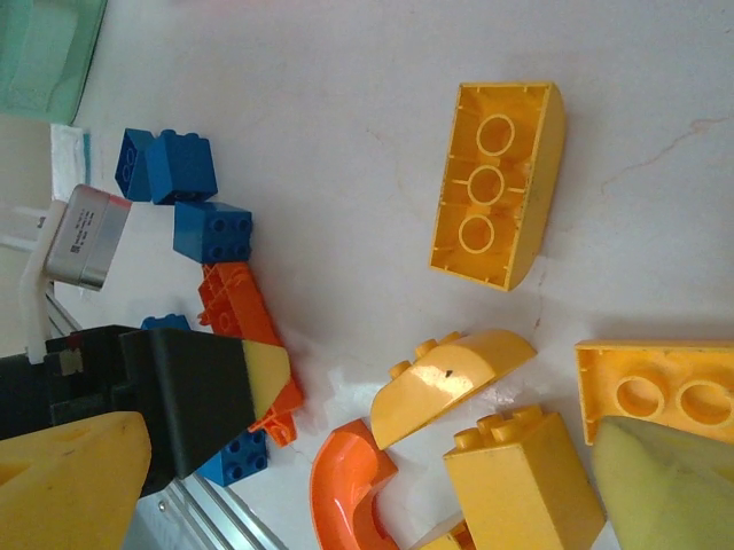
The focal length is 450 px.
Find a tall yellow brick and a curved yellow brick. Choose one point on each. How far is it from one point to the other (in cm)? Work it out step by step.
Tall yellow brick: pixel (522, 481), depth ≈ 13.6 cm
Curved yellow brick: pixel (447, 384), depth ≈ 15.1 cm
Difference in the image plane ≈ 3.3 cm
Depth difference = 15.1 - 13.6 = 1.5 cm
Straight-line distance = sqrt(difference in the image plane^2 + depth difference^2) = sqrt(3.3^2 + 1.5^2) = 3.6 cm
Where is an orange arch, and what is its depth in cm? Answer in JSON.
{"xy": [350, 493], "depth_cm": 21.6}
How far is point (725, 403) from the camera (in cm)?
11.8
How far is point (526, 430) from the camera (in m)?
0.145
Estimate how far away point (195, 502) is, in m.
0.370
